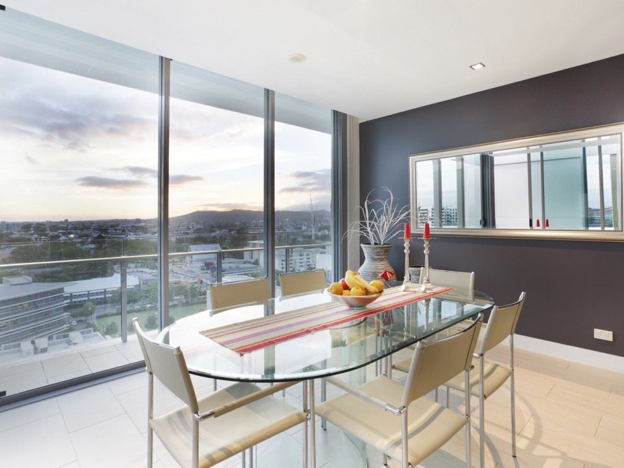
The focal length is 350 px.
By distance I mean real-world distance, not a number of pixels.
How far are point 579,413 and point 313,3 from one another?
3271 mm

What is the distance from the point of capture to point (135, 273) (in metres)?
3.18

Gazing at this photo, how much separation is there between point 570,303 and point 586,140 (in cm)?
151

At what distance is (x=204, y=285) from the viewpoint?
11.8ft

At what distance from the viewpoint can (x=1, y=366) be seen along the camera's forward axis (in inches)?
101

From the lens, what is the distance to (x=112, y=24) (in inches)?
99.1

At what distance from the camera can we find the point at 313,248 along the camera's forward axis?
454 centimetres

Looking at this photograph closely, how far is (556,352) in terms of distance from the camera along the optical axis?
329 centimetres

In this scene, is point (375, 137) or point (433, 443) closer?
point (433, 443)

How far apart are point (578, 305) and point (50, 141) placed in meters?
4.71

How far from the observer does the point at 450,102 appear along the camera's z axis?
403cm

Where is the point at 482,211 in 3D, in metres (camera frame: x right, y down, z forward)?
(1.87, -0.25, 3.75)

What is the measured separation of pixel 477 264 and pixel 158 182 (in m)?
3.42

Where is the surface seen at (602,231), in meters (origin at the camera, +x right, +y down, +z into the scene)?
(2.56, -0.02, 2.98)

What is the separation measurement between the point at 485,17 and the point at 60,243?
11.7 feet

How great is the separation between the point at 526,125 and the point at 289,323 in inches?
126

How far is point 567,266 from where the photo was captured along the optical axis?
3217mm

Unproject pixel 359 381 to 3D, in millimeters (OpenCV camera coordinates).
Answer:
(316, 963, 2264)

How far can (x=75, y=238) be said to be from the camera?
2858mm

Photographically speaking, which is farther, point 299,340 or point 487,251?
point 487,251

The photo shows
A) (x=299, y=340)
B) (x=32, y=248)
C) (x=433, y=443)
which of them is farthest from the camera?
(x=32, y=248)

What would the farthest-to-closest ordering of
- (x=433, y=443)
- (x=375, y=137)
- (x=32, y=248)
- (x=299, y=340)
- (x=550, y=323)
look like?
(x=375, y=137), (x=550, y=323), (x=32, y=248), (x=299, y=340), (x=433, y=443)

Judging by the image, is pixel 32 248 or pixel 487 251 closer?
pixel 32 248
